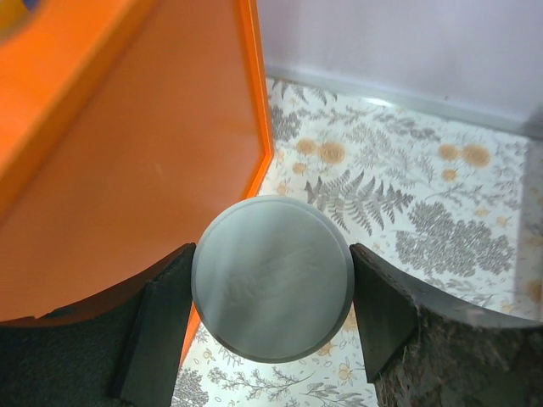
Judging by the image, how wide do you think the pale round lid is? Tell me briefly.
Looks like 6.1 cm.

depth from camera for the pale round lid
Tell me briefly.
About 12.5 cm from the camera.

